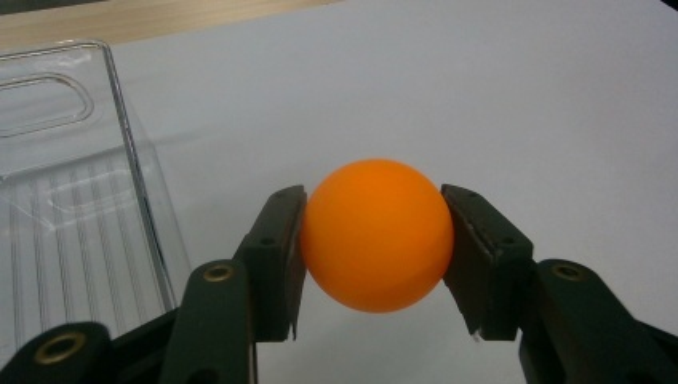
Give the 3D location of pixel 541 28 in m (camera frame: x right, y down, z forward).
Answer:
(0.211, -0.171, 0.359)

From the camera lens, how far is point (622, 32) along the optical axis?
1.220ft

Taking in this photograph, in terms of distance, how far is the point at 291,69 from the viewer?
283 mm

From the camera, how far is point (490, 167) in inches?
9.93

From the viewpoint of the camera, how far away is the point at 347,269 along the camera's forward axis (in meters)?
0.073

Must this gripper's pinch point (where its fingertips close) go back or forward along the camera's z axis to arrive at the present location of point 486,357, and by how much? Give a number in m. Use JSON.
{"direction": "forward", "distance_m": 0.070}

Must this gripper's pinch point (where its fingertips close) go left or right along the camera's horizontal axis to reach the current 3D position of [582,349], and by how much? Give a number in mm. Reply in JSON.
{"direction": "right", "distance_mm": 22}

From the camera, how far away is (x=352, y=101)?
27.2cm

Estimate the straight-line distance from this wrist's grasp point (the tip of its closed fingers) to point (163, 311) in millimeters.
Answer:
131

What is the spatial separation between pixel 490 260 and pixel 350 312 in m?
0.136

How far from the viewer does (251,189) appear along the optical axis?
22.1 cm

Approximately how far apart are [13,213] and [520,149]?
0.333 metres

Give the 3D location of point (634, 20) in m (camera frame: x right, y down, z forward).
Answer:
(0.331, -0.194, 0.388)

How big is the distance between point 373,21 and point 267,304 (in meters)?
0.321

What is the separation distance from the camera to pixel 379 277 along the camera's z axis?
7.2 cm

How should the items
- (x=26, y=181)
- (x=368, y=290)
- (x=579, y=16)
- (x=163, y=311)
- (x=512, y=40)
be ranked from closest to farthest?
(x=368, y=290) < (x=163, y=311) < (x=26, y=181) < (x=512, y=40) < (x=579, y=16)

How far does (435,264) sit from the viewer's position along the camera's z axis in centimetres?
7.4

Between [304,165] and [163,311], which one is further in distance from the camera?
[304,165]

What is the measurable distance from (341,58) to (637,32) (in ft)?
1.099

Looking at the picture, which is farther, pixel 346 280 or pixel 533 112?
pixel 533 112

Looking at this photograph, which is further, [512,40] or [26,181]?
[512,40]

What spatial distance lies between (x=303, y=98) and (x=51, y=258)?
0.186 m

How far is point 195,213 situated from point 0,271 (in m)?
0.098

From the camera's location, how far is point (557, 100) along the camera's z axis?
0.986 feet

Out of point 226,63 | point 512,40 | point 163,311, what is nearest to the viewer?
point 163,311

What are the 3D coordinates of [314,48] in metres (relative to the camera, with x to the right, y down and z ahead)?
(-0.022, -0.124, 0.300)

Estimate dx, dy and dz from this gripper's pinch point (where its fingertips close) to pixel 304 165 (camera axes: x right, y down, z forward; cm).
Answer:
(-3.3, -2.5, 12.1)
